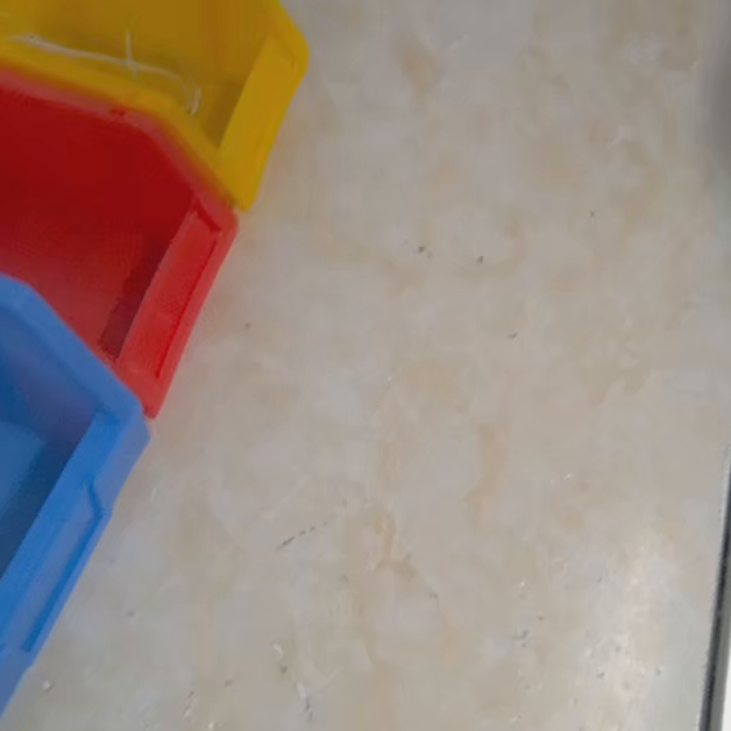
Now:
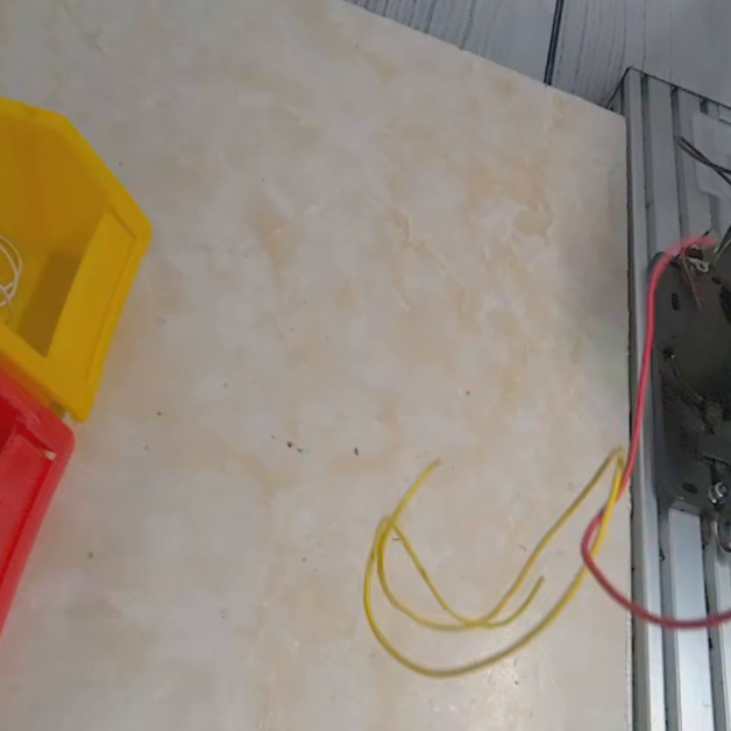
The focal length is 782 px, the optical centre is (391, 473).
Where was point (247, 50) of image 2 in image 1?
out of view
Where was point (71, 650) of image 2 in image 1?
[229, 396]
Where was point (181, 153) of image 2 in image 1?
out of view
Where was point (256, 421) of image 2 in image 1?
[391, 229]
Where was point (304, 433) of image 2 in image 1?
[433, 242]
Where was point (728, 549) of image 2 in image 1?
out of view
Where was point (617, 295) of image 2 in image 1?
out of view
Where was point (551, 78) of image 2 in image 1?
out of view
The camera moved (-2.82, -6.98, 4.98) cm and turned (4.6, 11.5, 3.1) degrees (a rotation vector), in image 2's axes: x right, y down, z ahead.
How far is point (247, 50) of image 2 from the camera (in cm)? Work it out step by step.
Match in image 1: out of view, so can't triangulate
Depth ≈ 54.4 cm
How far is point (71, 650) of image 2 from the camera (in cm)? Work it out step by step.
Match in image 1: (229, 396)
Lens distortion: small, but non-square pixels can throw off triangulation
Depth ≈ 33.7 cm
